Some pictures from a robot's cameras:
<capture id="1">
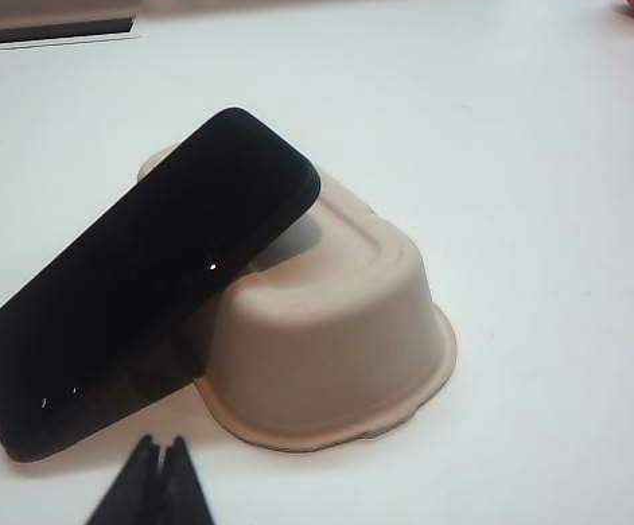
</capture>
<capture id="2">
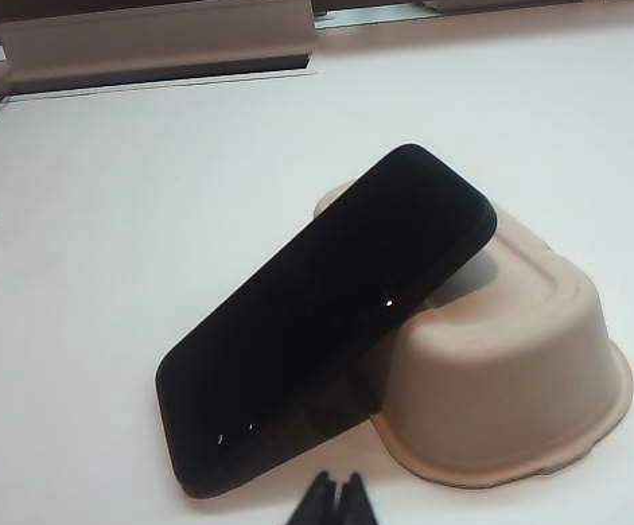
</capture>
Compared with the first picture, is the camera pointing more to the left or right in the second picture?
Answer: Left
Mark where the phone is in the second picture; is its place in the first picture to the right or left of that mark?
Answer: Left
